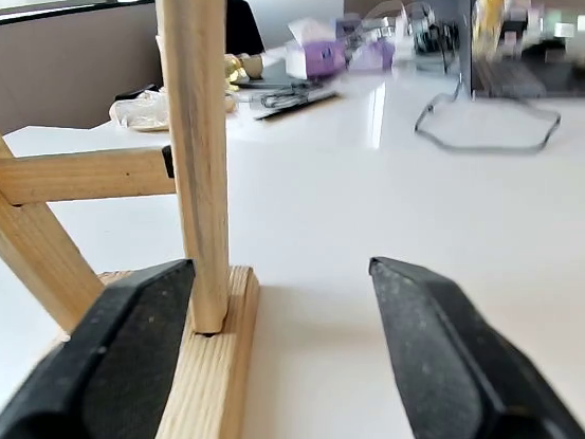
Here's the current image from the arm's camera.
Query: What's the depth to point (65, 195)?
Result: 16.4 cm
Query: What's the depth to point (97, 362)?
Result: 5.5 cm
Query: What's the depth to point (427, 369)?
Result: 6.4 cm
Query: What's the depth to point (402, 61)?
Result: 80.3 cm
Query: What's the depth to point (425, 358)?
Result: 6.6 cm
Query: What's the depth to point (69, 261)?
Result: 18.9 cm
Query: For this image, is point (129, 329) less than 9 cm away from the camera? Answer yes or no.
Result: Yes
